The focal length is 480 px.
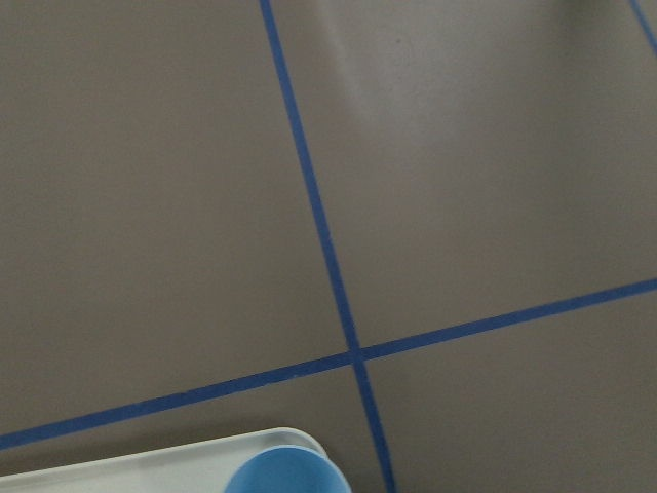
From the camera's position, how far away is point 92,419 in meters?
0.343

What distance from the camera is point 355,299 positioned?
38.8cm

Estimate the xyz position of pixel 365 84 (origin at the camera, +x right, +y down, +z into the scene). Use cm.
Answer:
(3.4, -15.2, 44.2)

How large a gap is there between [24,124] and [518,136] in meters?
0.435

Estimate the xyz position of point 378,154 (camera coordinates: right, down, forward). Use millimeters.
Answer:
(44, -84, 425)

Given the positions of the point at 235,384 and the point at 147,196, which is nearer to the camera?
the point at 235,384

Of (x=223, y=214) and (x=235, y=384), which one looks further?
(x=223, y=214)

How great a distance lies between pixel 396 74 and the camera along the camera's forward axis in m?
0.449

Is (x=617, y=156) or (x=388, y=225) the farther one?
(x=617, y=156)

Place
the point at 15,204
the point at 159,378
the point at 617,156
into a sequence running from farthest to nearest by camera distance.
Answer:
the point at 617,156, the point at 15,204, the point at 159,378

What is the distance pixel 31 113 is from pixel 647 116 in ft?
1.863

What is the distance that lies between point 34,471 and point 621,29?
0.656 metres

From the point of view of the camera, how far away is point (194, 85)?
0.425 metres

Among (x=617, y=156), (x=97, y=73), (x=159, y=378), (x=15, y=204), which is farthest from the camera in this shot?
(x=617, y=156)

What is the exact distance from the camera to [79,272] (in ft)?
1.217

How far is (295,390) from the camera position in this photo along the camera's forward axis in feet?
1.191

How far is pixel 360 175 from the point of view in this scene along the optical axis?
1.371 ft

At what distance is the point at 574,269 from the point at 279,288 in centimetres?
25.5

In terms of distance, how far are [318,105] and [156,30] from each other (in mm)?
165

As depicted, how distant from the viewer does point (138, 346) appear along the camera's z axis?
14.19 inches

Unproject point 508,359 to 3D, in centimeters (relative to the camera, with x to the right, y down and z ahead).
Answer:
(14.5, 9.0, 38.6)

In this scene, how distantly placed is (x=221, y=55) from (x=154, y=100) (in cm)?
7.4

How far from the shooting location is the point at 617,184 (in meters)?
0.442
